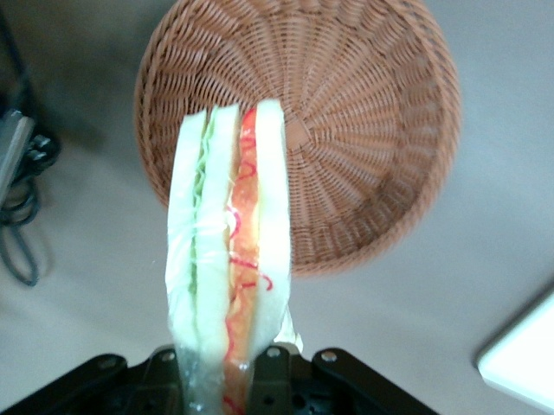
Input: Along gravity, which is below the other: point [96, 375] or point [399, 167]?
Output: Point [399, 167] is lower.
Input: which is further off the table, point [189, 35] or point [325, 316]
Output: It's point [189, 35].
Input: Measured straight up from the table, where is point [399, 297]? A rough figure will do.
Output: It's 0in up.
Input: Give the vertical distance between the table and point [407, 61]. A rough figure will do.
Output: It's 1in up.
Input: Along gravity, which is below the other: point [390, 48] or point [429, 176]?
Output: Point [390, 48] is lower.
